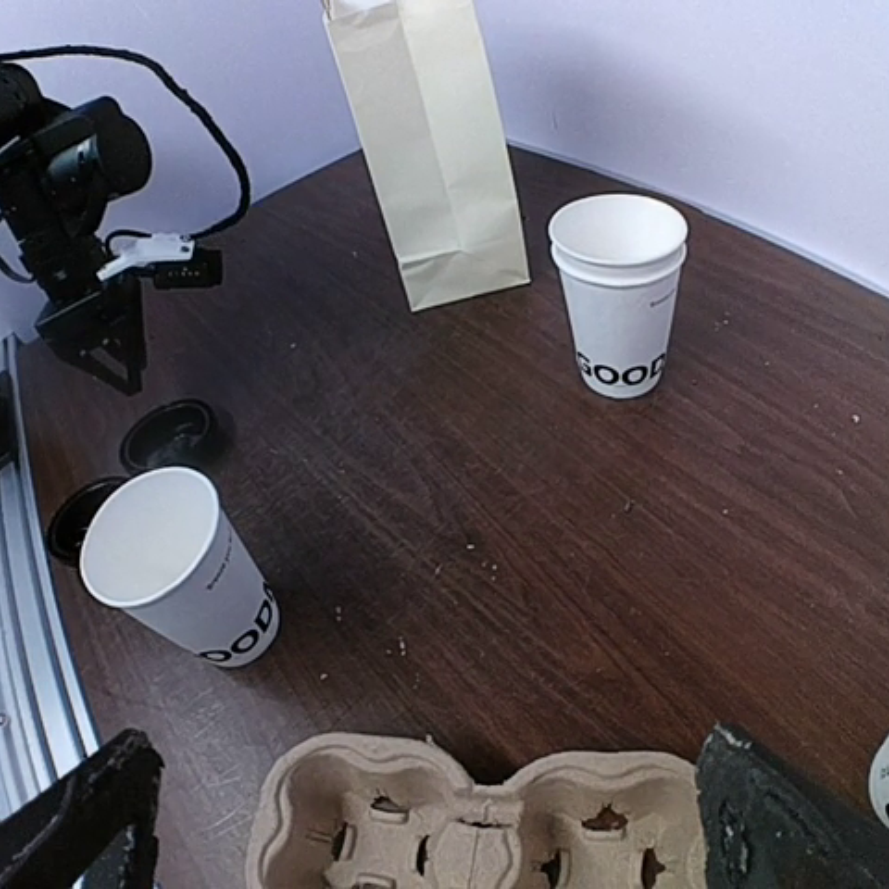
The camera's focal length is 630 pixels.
1. How do I reposition the tool tip sideways and up or down so it's aimed at the cup at x=619, y=245?
A: left 4.7 inches, up 2.0 inches B: right 4.7 inches, down 2.0 inches C: left 4.7 inches, down 2.0 inches D: right 4.7 inches, up 2.0 inches
D
2. What is the projected distance from the fingertips to the cup at x=619, y=245 along the approach direction?
A: 6.0 inches B: 12.6 inches
B
